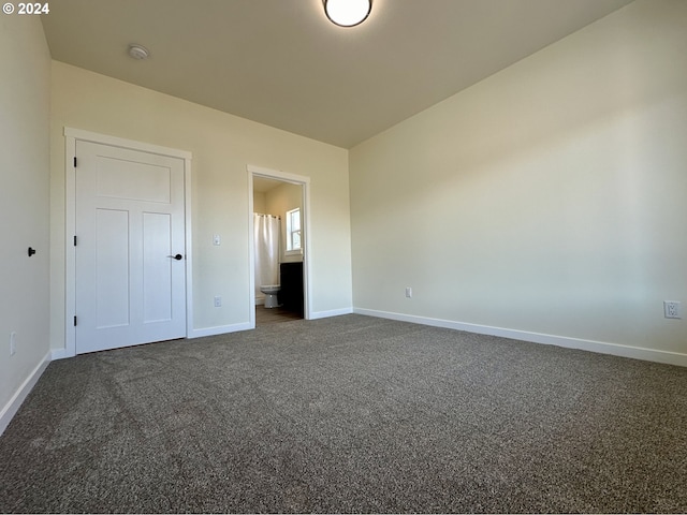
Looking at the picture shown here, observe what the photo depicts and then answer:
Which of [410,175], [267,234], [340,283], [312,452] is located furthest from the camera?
[267,234]

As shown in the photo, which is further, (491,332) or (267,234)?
(267,234)

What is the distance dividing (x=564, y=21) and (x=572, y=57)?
274 mm

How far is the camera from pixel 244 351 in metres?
2.48

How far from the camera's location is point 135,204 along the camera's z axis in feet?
9.16

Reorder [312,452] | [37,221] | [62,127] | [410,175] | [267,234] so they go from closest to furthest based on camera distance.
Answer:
[312,452] → [37,221] → [62,127] → [410,175] → [267,234]

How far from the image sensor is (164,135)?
2.97m

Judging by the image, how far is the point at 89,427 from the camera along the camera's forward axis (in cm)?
129

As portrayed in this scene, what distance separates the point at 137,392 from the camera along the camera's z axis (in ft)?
5.48

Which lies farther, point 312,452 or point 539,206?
point 539,206

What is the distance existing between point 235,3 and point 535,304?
3.27m

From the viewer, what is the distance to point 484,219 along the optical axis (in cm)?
287

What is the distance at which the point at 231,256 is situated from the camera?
334 cm

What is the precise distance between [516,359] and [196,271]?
304 centimetres

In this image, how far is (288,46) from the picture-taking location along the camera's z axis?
2375 millimetres

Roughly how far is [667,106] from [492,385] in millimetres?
2178

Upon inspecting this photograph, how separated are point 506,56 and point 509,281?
6.52 feet

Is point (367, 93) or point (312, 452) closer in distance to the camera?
point (312, 452)

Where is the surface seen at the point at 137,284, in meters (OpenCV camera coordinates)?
(-1.96, 0.26, 2.77)

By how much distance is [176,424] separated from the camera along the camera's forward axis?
4.28 feet

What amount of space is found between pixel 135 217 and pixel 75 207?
1.39 ft

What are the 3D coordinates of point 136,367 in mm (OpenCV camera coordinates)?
(-1497, 797, 2109)

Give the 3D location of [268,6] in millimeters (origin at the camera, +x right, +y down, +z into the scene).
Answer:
(-516, -1733, 2014)
